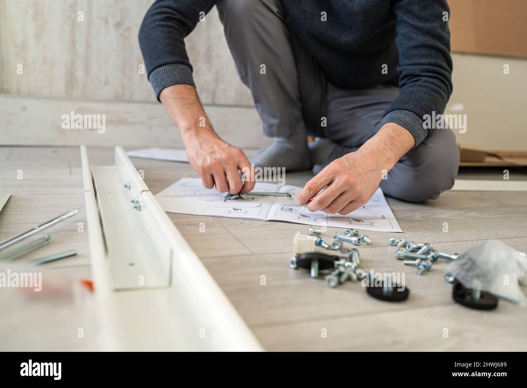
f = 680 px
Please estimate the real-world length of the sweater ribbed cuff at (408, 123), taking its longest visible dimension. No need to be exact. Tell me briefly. Roughly 3 inches at its longest.
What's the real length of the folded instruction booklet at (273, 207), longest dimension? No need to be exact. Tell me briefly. 17 inches, roughly.
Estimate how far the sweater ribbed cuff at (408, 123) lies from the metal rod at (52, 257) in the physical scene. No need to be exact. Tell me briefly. It comes to 24 inches.
